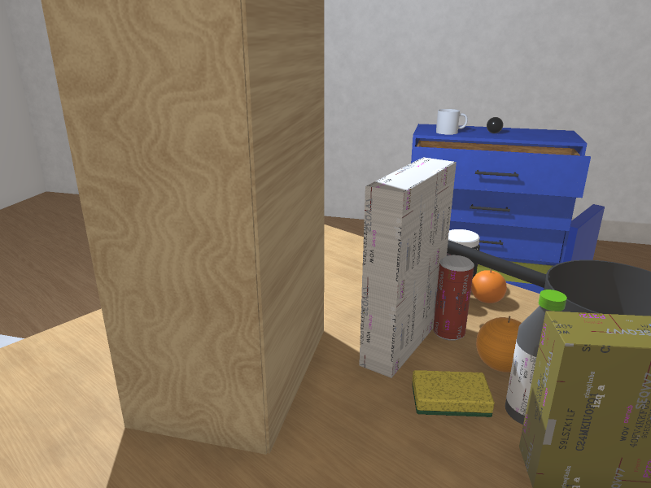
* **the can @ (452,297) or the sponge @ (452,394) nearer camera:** the sponge
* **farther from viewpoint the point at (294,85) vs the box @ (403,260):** the box @ (403,260)
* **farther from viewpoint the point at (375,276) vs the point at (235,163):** the point at (375,276)
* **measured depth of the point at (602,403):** 517 millimeters
